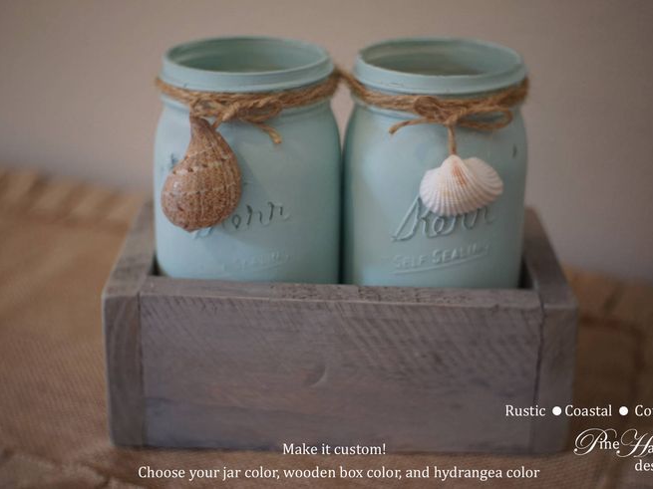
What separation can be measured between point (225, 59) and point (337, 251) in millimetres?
165

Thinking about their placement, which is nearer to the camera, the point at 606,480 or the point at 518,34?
the point at 606,480

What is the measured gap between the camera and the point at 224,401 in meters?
0.59

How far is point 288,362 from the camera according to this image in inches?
22.8

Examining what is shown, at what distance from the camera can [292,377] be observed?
58 cm

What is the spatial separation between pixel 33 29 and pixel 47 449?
20.9 inches

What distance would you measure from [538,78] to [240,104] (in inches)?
15.4

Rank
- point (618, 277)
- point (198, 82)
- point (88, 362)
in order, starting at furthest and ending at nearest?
point (618, 277) > point (88, 362) > point (198, 82)

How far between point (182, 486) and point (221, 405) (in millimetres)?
59

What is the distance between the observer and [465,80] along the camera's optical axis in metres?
0.56

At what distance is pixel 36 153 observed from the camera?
3.36 feet

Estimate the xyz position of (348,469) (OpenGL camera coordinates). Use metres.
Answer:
(0.01, -0.15, -0.59)

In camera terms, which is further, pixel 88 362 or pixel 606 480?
pixel 88 362

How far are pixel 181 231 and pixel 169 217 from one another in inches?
1.0

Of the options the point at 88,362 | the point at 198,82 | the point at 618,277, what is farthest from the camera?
the point at 618,277

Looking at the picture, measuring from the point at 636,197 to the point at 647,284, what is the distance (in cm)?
9

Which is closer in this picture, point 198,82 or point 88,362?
point 198,82

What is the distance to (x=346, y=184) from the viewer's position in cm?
62

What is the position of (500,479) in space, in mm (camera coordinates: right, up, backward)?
(115, -155, -578)

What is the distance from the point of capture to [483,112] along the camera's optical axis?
56cm

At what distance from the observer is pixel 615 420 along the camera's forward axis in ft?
2.11

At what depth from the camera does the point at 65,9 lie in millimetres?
942

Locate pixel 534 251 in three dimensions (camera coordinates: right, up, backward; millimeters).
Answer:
(155, -5, -653)
